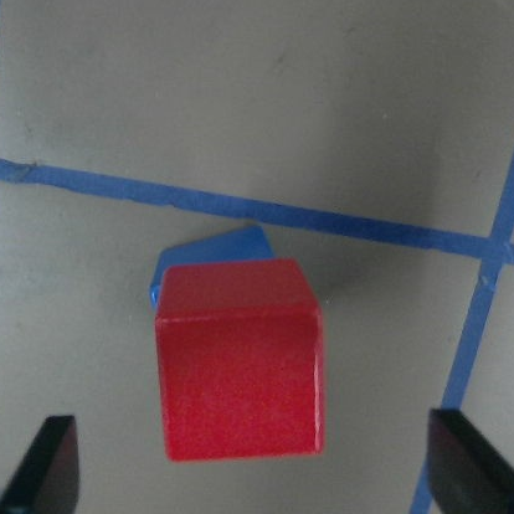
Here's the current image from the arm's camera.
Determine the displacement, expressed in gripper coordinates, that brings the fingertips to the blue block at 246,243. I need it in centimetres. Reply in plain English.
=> You'd move 0.5 cm to the right, 3.7 cm up and 8.2 cm forward.
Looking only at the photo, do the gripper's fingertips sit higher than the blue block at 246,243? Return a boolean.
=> False.
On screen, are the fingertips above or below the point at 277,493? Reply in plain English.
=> In the picture, the fingertips are above the point at 277,493.
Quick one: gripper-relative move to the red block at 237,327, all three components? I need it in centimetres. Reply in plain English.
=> 0.3 cm to the left, 2.6 cm up and 0.5 cm forward.
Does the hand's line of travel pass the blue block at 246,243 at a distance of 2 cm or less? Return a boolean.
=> False
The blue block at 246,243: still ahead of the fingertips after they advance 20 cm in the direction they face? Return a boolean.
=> False
